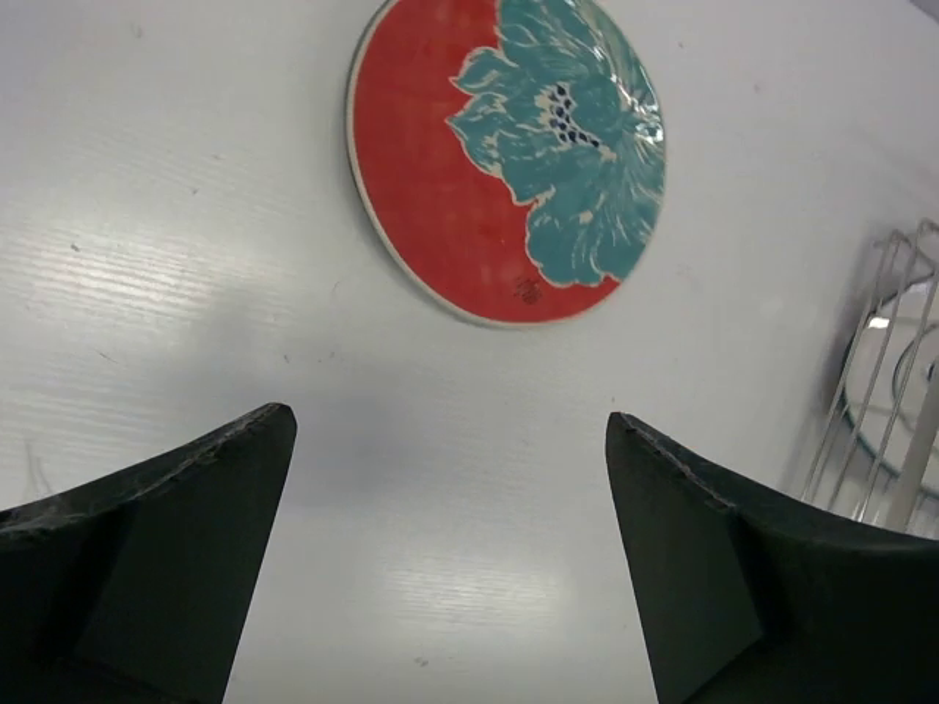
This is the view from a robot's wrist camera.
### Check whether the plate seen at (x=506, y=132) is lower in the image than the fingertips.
no

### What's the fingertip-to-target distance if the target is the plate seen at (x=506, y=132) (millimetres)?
252 millimetres

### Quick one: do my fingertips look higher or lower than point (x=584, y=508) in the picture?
higher

